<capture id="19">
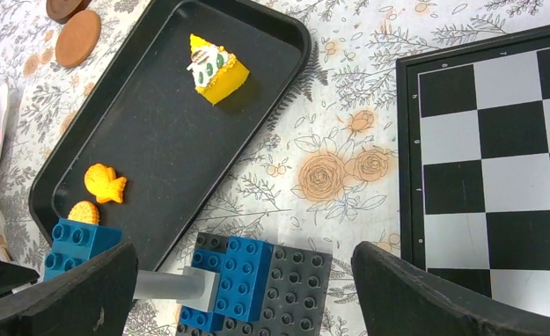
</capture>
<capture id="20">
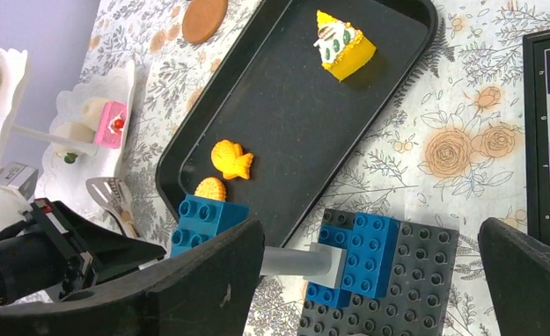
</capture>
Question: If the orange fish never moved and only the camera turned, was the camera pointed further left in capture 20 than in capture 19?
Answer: yes

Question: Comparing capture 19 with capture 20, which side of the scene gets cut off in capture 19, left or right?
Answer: left

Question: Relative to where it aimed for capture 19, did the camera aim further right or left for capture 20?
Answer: left

